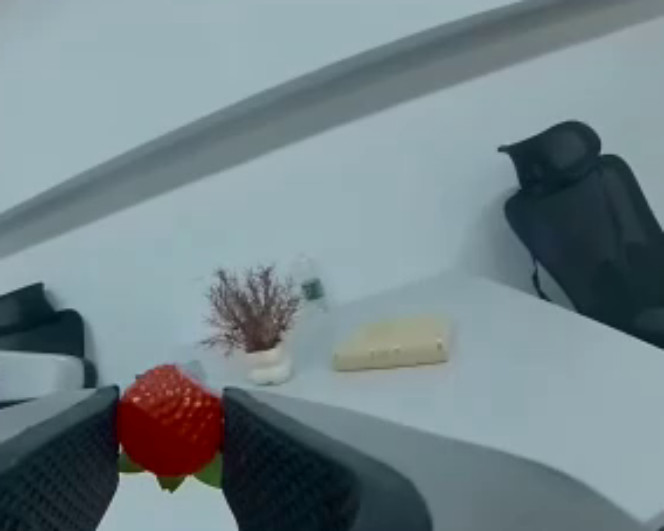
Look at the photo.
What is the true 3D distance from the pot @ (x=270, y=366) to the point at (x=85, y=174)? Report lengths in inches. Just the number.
36.5
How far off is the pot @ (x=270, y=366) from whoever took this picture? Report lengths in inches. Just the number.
29.8
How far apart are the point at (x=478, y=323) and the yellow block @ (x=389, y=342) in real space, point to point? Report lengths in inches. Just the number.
8.1
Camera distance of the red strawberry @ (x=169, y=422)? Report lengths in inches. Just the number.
3.7
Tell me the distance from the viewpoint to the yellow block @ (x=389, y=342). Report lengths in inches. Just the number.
28.9
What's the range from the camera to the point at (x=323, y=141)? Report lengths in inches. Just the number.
46.1
